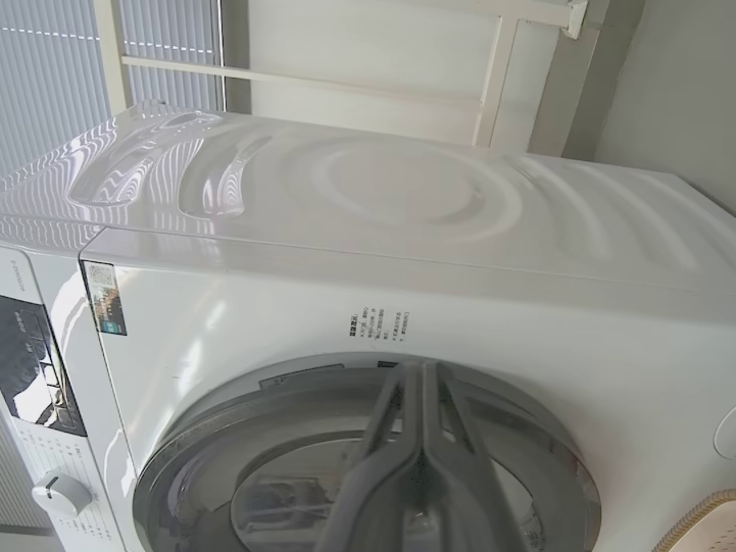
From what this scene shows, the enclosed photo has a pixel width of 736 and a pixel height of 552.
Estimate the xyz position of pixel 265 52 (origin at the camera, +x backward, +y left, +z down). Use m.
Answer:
(-1.301, 0.247, -0.538)

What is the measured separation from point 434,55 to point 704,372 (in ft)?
3.489

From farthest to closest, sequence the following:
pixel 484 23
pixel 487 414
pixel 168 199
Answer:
pixel 484 23 → pixel 168 199 → pixel 487 414

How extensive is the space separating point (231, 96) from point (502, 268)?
1106 mm

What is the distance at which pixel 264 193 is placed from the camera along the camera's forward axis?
54.5 cm

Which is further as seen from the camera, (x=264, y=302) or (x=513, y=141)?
(x=513, y=141)

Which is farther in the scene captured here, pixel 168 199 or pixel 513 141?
pixel 513 141

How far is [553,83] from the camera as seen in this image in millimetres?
1244

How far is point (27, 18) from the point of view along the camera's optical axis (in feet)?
4.454

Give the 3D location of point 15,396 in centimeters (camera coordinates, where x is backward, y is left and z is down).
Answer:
(-50.8, 35.3, 12.1)

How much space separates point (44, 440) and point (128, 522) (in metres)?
0.136

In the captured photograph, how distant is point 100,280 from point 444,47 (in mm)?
1081

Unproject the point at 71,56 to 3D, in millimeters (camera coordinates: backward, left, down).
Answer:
(-1394, 760, -560)

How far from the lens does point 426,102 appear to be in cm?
131.0

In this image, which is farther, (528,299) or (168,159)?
(168,159)

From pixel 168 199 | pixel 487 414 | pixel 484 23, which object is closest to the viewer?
pixel 487 414

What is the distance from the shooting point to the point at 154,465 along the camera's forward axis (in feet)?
1.461

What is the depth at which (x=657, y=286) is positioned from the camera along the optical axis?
448 mm

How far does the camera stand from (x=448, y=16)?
1233 millimetres

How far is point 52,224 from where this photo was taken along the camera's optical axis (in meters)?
0.453

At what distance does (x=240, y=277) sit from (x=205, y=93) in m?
1.115

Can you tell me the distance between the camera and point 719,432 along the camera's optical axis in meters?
0.440

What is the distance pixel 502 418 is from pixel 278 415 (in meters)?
0.191
